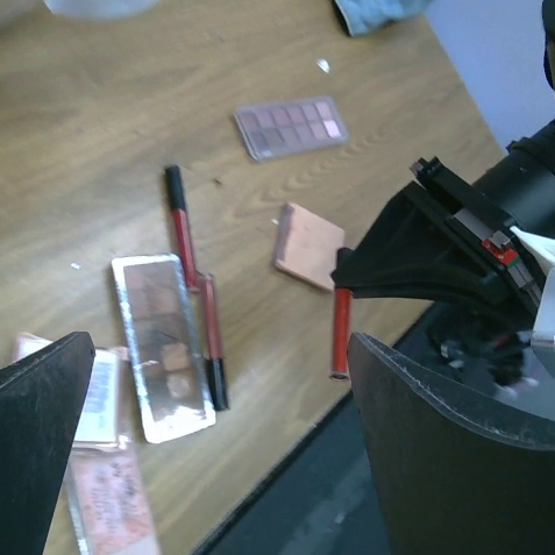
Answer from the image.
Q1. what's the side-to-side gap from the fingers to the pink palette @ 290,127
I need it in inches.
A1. 2.3 inches to the right.

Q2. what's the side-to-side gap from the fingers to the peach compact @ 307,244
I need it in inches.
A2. 2.7 inches to the right.

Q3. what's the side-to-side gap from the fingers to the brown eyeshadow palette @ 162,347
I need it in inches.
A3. 1.9 inches to the left.

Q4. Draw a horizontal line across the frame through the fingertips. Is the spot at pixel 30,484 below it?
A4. Yes.

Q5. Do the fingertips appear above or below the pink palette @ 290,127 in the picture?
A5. Below.

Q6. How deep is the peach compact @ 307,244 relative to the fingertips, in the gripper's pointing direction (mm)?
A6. 211 millimetres.

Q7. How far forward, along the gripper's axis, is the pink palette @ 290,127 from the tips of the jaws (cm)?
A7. 32.6 centimetres.

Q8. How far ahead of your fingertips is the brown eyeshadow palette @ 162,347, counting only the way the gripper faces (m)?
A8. 0.093 metres.

